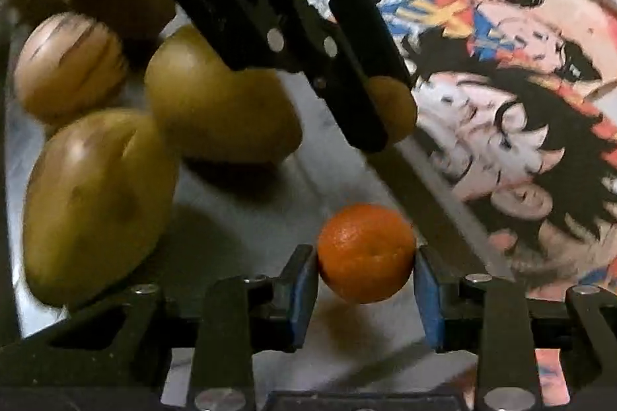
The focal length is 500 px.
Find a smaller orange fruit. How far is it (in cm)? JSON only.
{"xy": [365, 249], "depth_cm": 14.2}
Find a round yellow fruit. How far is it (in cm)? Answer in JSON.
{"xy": [97, 210], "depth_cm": 13.1}
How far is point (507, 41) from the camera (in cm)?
36.7
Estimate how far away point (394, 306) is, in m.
0.18
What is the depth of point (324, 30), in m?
0.16
